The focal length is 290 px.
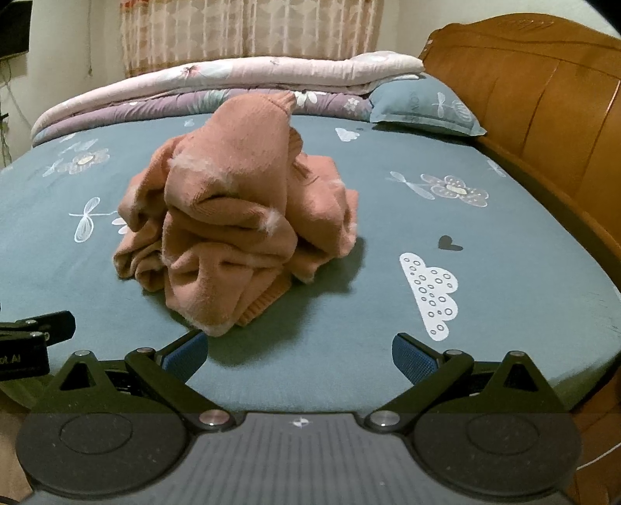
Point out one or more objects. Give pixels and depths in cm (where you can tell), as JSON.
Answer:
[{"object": "sweater", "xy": [236, 217], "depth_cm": 19.9}, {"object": "wooden headboard", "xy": [543, 97]}, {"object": "blue pillow", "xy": [422, 104], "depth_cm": 80.2}]

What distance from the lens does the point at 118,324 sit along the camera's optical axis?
251 mm

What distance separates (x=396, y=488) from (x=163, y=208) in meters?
0.265

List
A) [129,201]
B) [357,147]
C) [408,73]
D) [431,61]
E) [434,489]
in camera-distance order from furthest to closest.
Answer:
1. [431,61]
2. [408,73]
3. [357,147]
4. [129,201]
5. [434,489]

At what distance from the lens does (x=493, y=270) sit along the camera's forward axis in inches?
13.54

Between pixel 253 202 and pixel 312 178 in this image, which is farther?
pixel 312 178

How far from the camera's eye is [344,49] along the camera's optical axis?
1918 mm

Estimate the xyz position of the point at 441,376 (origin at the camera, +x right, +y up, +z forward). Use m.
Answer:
(0.041, -0.031, 0.072)

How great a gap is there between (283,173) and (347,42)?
249.3 centimetres

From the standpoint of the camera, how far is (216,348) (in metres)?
0.246

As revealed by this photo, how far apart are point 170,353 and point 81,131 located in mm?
1399

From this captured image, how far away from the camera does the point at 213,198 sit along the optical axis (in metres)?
0.186

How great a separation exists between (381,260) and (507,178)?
0.655 meters

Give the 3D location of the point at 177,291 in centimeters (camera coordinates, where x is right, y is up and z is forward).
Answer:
(-10.4, -2.0, 22.9)

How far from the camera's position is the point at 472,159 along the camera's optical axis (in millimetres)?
743

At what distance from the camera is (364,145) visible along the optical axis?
70.1 cm

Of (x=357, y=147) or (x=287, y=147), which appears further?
(x=357, y=147)

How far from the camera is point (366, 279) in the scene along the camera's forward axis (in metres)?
0.321
